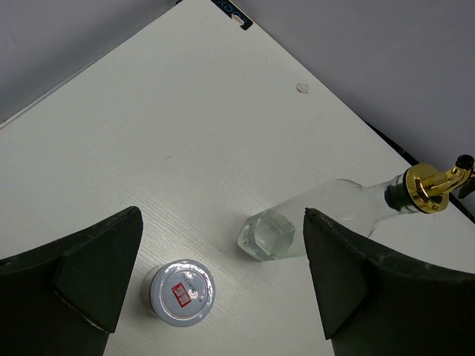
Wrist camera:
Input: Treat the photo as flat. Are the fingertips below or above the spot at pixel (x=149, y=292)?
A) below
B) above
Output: B
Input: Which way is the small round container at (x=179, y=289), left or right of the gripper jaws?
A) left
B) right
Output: A
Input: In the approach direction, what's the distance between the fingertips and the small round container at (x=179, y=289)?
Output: 11mm
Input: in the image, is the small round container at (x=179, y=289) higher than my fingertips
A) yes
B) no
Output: B
